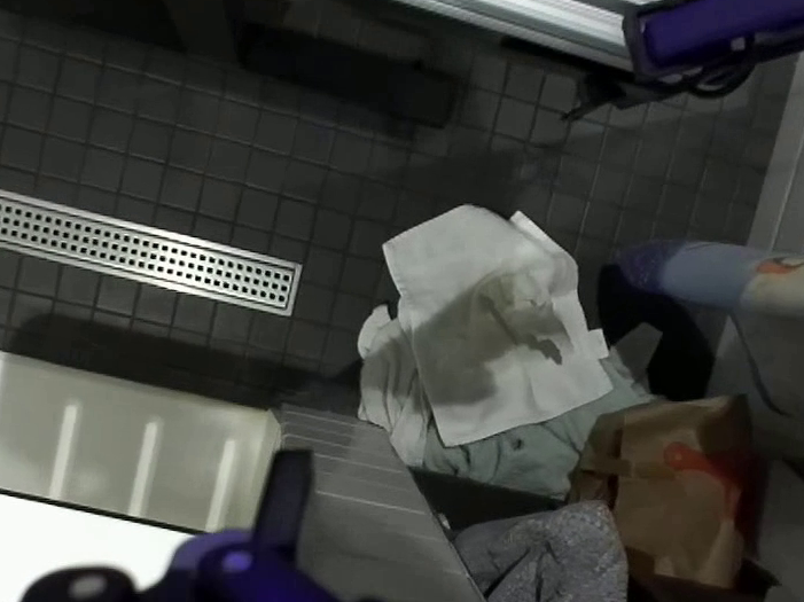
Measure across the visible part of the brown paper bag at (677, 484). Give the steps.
Real span ≈ 20.7 cm
Edge pixels: (573, 472), (743, 493)
Span in pixels = sqrt((743 - 573)^2 + (493 - 472)^2) = 171 px
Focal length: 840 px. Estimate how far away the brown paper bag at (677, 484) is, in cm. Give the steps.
Depth = focal length * real span / span in pixels = 840 * 20.7 / 171 = 101.7 cm
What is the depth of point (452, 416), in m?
1.10
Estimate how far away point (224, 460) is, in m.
1.15
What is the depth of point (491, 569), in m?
0.78
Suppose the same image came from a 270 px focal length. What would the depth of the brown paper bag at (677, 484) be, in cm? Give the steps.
Depth = focal length * real span / span in pixels = 270 * 20.7 / 171 = 32.7 cm
